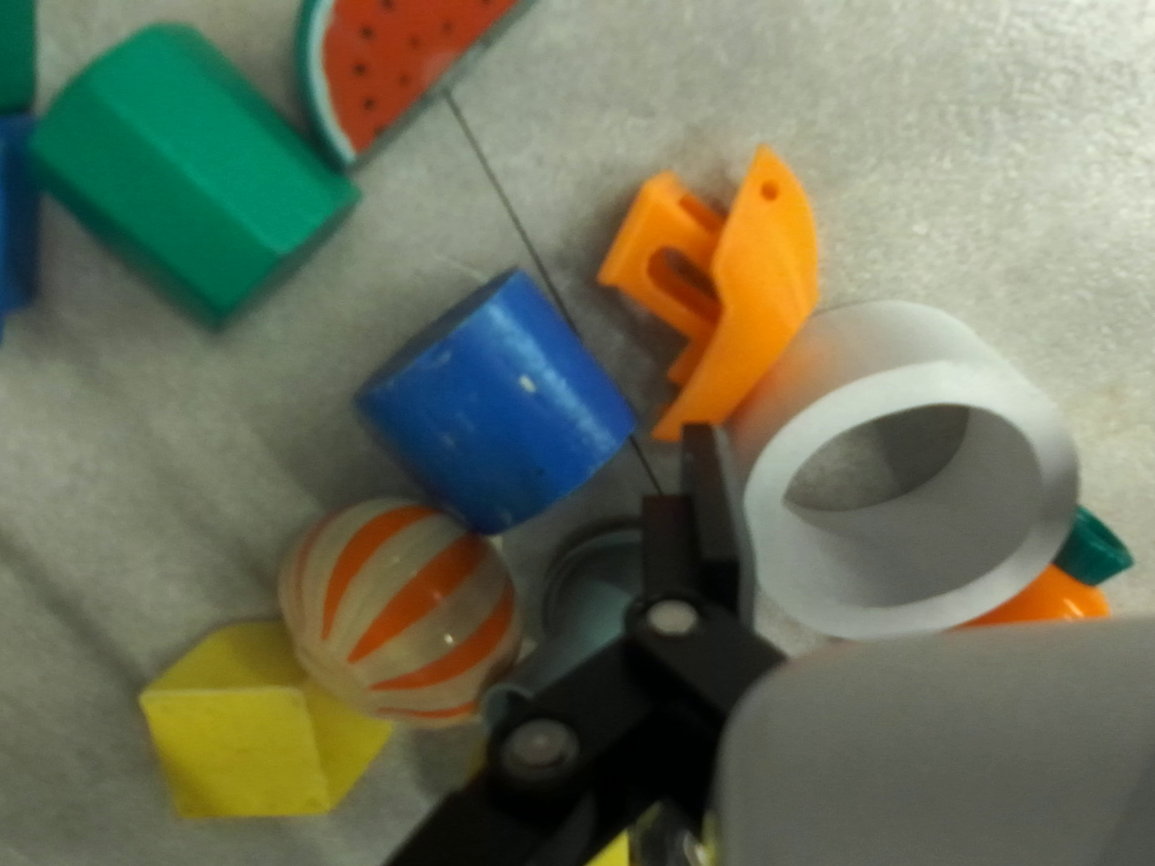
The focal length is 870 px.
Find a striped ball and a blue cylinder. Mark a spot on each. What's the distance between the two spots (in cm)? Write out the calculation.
Striped ball: pixel (393, 584), depth ~ 16.8 cm
Blue cylinder: pixel (494, 407), depth ~ 16.5 cm
Gap in the image plane ~ 4.0 cm
Depth gap = 16.8 - 16.5 = 0.3 cm
Total distance = sqrt(gap in the image plane**2 + depth gap**2) = sqrt(4.0**2 + 0.3**2) = 4.0 cm
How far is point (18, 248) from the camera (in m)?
0.166
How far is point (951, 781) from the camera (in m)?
0.068
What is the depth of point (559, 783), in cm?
9.2
